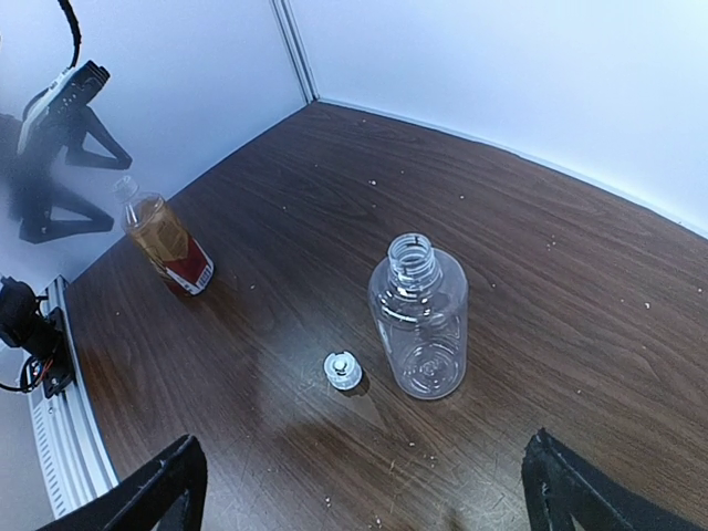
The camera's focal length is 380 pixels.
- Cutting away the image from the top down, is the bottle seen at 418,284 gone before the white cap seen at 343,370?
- Yes.
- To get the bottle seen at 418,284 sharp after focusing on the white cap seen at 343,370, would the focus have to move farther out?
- No.
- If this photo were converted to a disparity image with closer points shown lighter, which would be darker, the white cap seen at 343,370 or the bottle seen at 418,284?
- The white cap.
